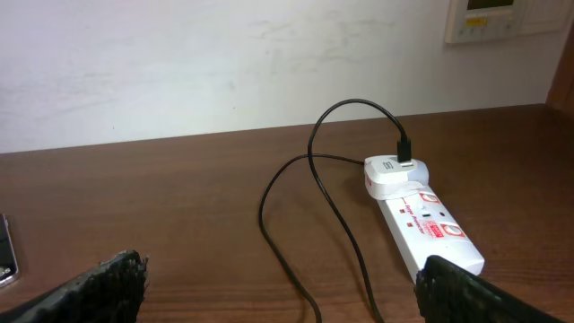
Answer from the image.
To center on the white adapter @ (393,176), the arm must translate right.
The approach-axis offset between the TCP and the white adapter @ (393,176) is 22.8 cm.
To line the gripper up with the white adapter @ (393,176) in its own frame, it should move 12.4 cm right and 8.5 cm down.
